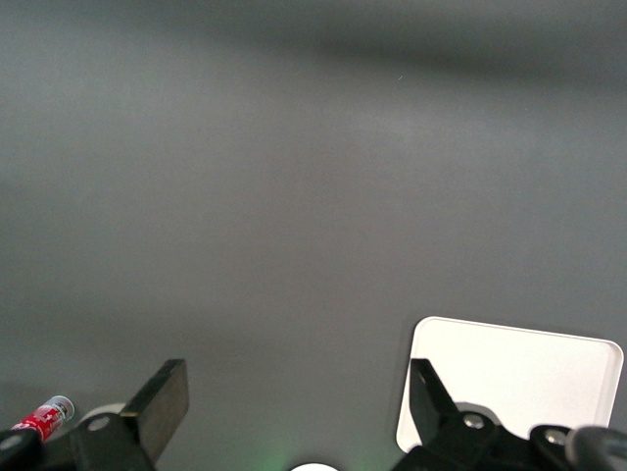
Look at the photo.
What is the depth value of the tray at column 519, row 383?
0.677 m
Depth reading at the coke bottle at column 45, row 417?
0.659 m
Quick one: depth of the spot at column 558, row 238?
0.653 m
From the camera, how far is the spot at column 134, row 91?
0.630 m
